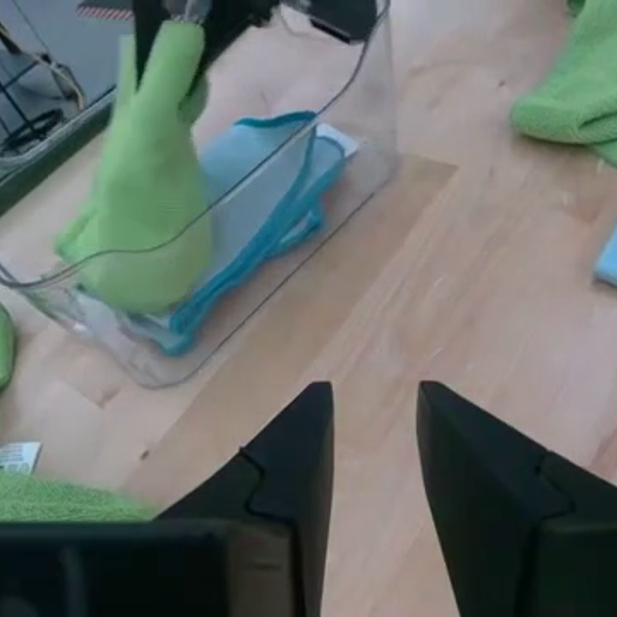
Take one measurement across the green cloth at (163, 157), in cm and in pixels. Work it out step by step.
Actual span ≈ 14.0 cm
Opposite edges: (115, 306), (203, 35)
Span in the image = sqrt((203 - 115)^2 + (306 - 35)^2) = 285 px
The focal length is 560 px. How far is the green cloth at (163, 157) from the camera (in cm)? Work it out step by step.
Depth = focal length * actual span / span in the image = 560 * 14.0 / 285 = 27.5 cm
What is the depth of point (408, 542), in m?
0.23
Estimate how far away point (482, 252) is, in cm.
31.4
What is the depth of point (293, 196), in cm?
34.4
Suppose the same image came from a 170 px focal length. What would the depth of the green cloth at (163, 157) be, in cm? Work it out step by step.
Depth = focal length * actual span / span in the image = 170 * 14.0 / 285 = 8.4 cm
